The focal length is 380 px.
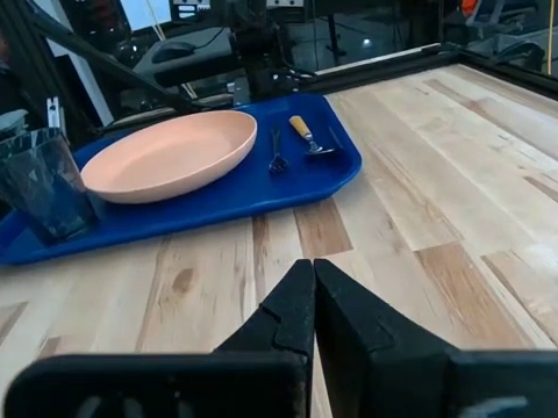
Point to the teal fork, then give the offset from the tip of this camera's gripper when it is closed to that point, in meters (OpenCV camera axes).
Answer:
(276,149), offset (-0.015, -0.103, 0.421)

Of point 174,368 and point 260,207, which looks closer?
point 174,368

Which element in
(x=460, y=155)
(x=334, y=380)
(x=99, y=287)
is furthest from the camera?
(x=460, y=155)

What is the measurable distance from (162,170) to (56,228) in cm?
16.6

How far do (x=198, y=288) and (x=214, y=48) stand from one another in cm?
87.4

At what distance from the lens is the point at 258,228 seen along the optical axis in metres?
0.385

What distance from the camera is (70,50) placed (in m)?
0.643

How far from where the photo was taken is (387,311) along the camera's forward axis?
73 mm

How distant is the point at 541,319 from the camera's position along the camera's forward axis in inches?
9.25

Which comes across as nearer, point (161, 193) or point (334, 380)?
point (334, 380)

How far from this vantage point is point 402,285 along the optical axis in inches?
11.11

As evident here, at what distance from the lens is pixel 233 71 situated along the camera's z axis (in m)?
1.039

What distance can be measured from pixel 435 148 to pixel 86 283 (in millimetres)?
410

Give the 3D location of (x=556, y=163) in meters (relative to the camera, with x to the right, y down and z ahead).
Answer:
(0.277, -0.046, 0.372)

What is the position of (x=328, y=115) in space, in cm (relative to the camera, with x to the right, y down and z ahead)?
(7.4, -13.9, 56.3)

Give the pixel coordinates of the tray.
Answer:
[251, 196]

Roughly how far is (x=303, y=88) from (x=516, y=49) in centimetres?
35.6

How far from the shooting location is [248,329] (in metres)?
0.065

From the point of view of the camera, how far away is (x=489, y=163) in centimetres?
39.8
